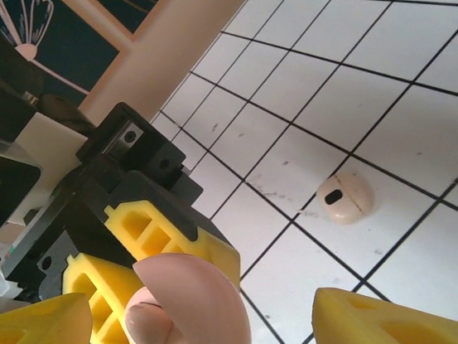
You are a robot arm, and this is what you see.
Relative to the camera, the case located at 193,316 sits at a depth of 3in.
